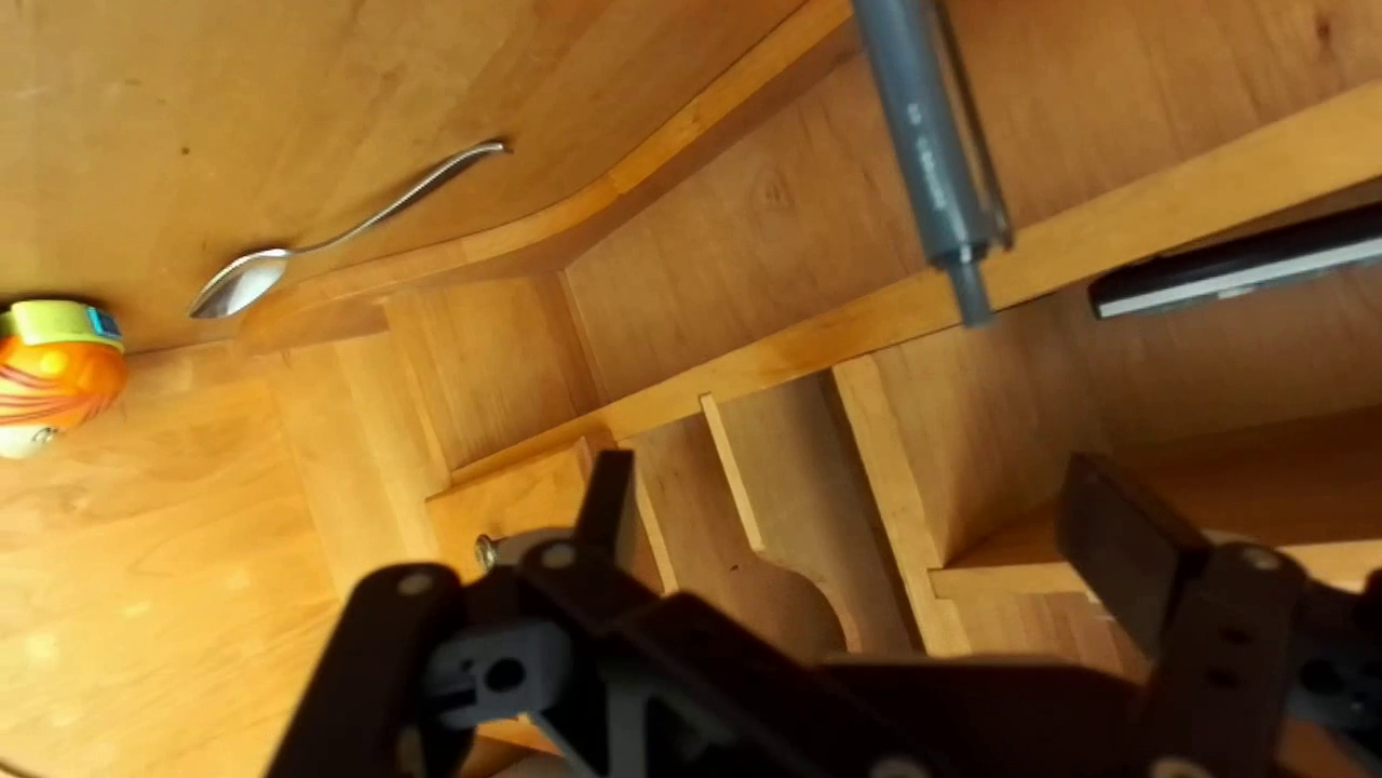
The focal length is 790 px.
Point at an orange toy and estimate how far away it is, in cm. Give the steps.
Pixel: (57, 378)
Edges: (63, 300), (63, 431)
Size in the image = 431 - 300 = 131 px
True size: about 7.1 cm
Distance from the camera = focal length * true size / size in the image = 790 * 7.1 / 131 = 42.8 cm
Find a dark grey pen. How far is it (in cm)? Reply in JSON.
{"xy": [926, 139], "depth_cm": 12.3}
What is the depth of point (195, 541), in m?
0.54
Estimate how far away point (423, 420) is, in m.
0.55
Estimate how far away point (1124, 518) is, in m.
0.14
